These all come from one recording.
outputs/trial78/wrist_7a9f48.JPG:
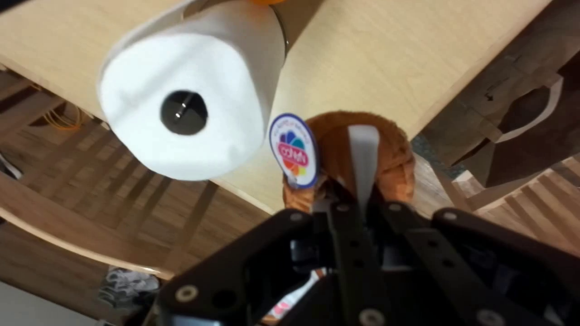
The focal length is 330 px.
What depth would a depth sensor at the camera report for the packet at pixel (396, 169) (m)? 0.15 metres
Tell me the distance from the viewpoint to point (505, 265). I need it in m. 0.10 metres
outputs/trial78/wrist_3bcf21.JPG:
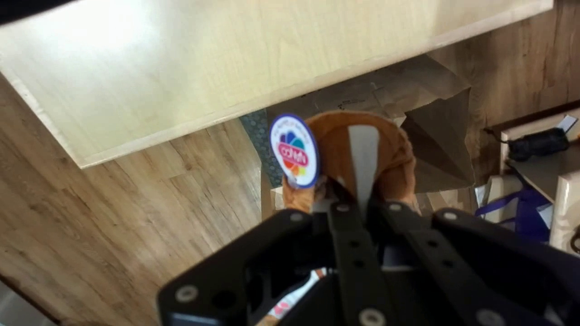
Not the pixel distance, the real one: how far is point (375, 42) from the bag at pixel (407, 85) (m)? 0.08 metres
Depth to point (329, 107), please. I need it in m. 0.52 metres
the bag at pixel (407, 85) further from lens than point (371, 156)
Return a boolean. True
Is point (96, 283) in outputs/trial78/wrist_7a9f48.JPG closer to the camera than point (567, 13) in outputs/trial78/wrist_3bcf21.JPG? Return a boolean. False
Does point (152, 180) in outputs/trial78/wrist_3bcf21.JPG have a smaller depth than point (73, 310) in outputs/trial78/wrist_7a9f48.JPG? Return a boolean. True
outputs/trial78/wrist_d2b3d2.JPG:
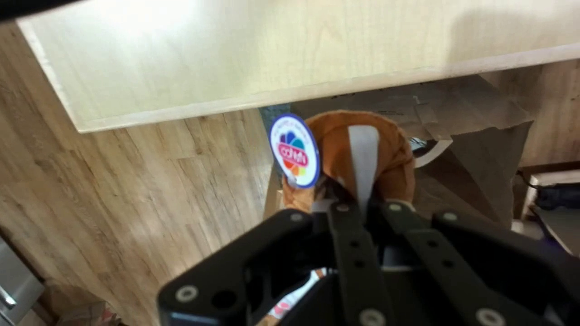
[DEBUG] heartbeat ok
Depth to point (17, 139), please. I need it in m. 1.43 metres
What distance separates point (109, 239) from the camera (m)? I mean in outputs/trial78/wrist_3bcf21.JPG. 1.65 metres
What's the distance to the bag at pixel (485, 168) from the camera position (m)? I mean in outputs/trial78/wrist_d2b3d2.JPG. 0.51 metres
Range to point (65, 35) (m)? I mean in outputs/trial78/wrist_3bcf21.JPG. 0.43 metres
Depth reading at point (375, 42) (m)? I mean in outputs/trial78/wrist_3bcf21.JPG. 0.47 metres
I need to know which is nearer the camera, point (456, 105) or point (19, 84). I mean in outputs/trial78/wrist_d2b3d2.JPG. Point (456, 105)
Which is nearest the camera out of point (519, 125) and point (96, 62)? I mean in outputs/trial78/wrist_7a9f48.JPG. Point (519, 125)
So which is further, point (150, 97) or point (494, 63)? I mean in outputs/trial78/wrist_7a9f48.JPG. Point (494, 63)
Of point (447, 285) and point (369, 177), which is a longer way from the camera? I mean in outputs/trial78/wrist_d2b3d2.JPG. Point (369, 177)
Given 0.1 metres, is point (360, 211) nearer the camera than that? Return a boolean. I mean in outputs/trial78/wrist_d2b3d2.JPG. False
